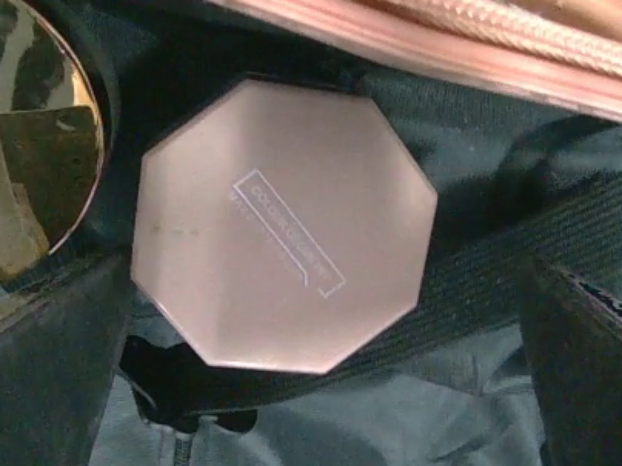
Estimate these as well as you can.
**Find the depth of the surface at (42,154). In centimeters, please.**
The surface at (42,154) sits about 11.5cm away.

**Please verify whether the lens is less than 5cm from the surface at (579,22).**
No.

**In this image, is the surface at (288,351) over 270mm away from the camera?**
No.

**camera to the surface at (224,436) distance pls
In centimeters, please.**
Depth: 21.9cm.

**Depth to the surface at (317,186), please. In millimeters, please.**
About 141mm from the camera.

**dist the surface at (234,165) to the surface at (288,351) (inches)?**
Estimated: 1.8in.

